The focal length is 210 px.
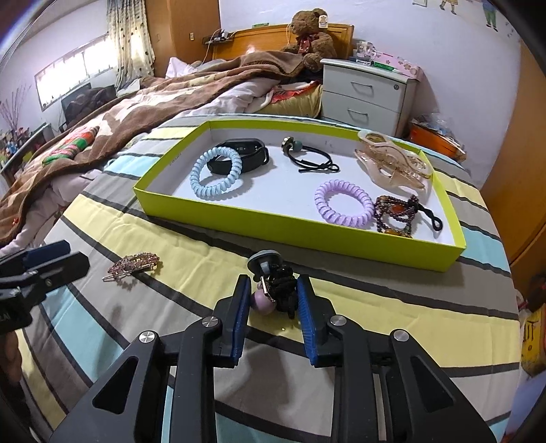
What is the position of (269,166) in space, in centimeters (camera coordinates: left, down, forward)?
(0.2, -6.6, 21.5)

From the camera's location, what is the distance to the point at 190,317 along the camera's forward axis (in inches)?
4.69

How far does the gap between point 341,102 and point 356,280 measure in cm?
95.5

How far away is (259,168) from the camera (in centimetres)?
21.4

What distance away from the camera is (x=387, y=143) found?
0.171 m

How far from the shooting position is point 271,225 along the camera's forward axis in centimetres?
13.6

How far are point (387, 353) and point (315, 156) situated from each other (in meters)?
0.213

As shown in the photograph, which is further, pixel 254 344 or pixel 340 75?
pixel 340 75

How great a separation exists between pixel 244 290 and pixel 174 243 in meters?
0.086

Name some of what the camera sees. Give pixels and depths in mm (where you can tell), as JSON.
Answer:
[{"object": "tray", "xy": [238, 222], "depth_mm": 144}, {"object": "beaded hair tie", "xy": [274, 290]}]

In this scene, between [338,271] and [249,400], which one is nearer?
[249,400]

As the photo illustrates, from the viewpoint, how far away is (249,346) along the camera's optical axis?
10.8cm

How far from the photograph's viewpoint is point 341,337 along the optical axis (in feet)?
0.228

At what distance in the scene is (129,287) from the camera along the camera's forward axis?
0.432ft

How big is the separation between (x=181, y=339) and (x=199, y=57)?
2329 mm

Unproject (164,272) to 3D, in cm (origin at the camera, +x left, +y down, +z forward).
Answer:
(8.0, 3.3, 14.1)

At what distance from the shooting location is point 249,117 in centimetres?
32.8

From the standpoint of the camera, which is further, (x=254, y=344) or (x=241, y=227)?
(x=241, y=227)
